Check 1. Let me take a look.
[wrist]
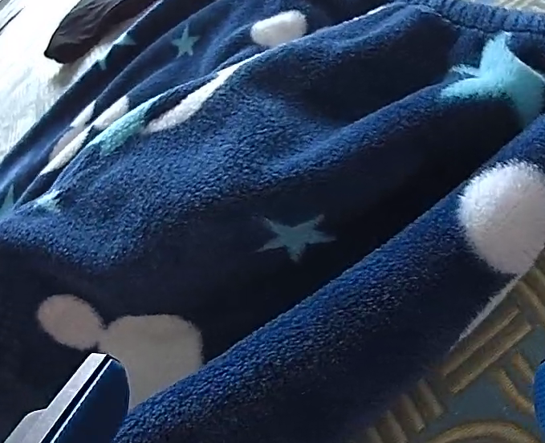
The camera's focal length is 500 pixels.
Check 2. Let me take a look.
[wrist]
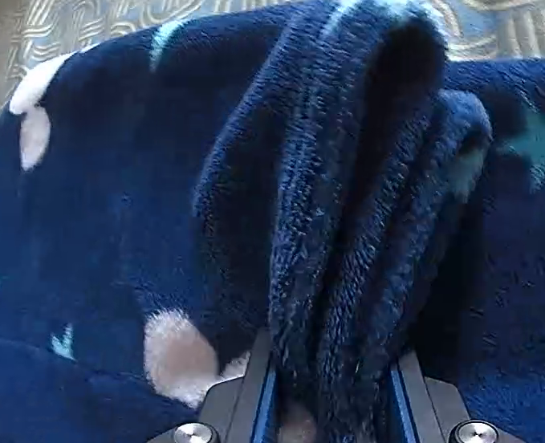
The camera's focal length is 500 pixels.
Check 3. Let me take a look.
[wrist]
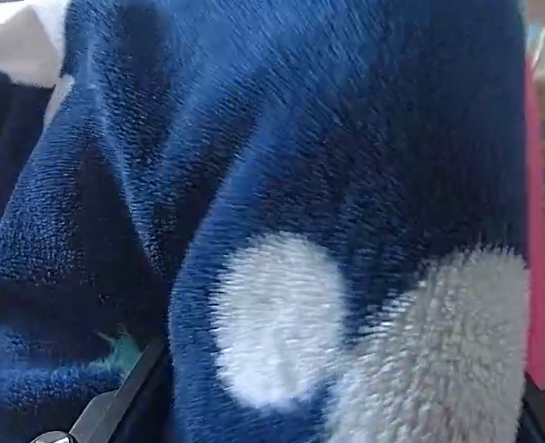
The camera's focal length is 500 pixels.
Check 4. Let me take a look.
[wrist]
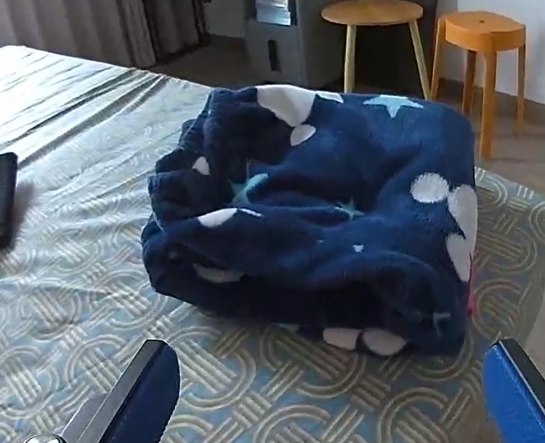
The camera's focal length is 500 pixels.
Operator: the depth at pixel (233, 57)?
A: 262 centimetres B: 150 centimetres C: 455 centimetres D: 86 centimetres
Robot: A: 262 centimetres
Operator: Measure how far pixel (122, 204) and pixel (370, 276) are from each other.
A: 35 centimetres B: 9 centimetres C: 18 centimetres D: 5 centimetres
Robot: A: 35 centimetres
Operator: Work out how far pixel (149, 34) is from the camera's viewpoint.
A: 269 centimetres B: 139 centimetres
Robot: A: 269 centimetres
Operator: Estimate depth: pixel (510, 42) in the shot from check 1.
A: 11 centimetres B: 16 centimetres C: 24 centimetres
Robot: B: 16 centimetres
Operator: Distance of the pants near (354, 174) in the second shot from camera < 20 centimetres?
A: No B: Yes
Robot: B: Yes
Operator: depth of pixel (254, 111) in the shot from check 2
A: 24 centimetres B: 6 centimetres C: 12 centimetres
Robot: C: 12 centimetres
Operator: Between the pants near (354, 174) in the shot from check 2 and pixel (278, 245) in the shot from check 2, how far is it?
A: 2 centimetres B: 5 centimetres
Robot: A: 2 centimetres
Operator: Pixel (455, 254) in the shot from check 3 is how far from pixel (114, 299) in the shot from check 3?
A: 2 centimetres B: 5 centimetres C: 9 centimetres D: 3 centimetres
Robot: C: 9 centimetres
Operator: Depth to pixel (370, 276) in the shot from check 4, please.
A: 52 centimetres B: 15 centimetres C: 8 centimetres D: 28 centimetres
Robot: D: 28 centimetres
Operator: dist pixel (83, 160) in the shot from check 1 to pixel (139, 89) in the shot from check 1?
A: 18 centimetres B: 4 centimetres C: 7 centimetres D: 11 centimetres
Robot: D: 11 centimetres
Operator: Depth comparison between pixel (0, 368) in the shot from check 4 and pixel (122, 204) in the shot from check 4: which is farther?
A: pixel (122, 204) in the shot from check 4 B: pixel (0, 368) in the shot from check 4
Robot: A: pixel (122, 204) in the shot from check 4
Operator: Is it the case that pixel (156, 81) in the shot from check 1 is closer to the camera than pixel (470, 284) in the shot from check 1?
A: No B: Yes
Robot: A: No
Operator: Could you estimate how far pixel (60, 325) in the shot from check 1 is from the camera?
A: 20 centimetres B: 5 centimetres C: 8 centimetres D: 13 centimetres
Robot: A: 20 centimetres
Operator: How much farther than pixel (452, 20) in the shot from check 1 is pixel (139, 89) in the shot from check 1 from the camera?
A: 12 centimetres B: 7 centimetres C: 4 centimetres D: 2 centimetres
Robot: A: 12 centimetres
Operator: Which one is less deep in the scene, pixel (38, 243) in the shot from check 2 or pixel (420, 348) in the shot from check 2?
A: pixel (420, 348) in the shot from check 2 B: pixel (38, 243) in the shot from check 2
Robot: A: pixel (420, 348) in the shot from check 2
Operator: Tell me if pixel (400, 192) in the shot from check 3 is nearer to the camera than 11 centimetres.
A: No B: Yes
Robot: B: Yes
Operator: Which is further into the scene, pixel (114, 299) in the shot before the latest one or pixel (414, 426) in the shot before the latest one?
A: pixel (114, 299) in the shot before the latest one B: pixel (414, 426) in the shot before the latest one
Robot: A: pixel (114, 299) in the shot before the latest one
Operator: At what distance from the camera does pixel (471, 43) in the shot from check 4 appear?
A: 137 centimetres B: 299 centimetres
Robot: A: 137 centimetres
